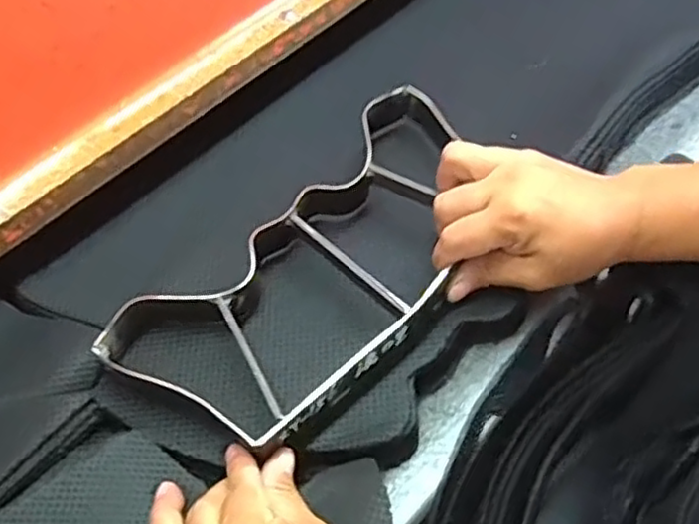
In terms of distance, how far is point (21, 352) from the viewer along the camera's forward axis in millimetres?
433

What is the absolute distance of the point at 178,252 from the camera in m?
0.515

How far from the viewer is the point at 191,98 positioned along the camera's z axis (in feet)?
1.601

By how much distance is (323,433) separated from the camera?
0.401 m

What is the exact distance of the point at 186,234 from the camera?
1.718 ft

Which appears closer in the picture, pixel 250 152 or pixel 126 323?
pixel 126 323

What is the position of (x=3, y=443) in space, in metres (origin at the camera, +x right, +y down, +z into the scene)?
(-0.203, 0.106, 0.405)

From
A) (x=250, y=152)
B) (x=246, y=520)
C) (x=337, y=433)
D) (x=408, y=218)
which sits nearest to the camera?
(x=246, y=520)

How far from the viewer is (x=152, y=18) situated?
45.6cm

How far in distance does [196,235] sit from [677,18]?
1.804ft

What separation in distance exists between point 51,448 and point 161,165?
0.222 meters

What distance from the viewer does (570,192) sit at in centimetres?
40.8

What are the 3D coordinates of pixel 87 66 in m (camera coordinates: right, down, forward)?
(-0.166, -0.124, 0.433)

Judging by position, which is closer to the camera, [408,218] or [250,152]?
[408,218]

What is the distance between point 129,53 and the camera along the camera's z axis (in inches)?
18.08

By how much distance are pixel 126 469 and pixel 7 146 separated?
8.25 inches

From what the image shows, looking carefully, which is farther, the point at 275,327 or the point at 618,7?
the point at 618,7

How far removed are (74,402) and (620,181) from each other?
355 mm

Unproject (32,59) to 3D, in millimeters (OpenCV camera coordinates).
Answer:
(-186, -119, 400)

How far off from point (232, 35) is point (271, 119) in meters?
0.094

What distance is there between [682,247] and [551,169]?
0.284 ft

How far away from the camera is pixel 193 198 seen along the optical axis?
533 mm

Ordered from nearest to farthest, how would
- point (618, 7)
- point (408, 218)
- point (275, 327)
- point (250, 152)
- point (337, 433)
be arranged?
1. point (337, 433)
2. point (275, 327)
3. point (408, 218)
4. point (250, 152)
5. point (618, 7)
